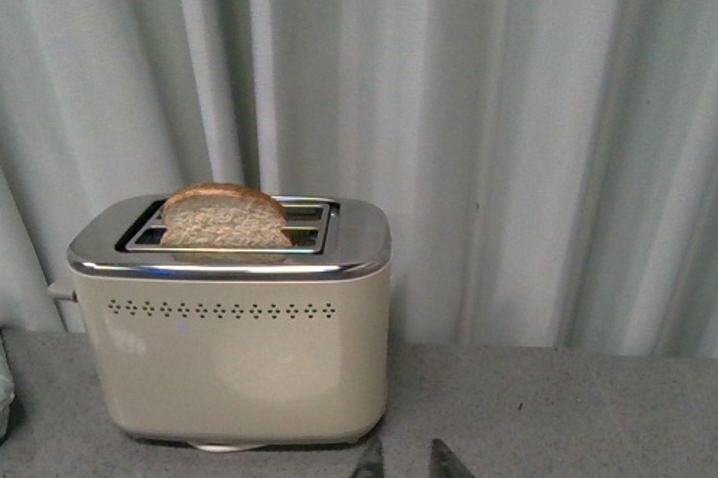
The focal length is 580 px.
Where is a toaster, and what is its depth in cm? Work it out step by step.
Pixel: (231, 334)
Edge pixels: (84, 322), (387, 322)
Span in pixels = 387 - 84 = 303 px
True span ≈ 23.8 cm
Distance from the camera = focal length × true span / span in pixels = 580 × 23.8 / 303 = 45.6 cm
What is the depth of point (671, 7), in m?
0.501
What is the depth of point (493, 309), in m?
0.677
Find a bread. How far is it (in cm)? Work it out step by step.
Pixel: (224, 217)
Edge pixels: (161, 215), (285, 215)
Span in pixels = 285 - 161 = 124 px
True span ≈ 9.3 cm
Distance from the camera = focal length × true span / span in pixels = 580 × 9.3 / 124 = 43.5 cm
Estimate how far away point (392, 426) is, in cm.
53.6
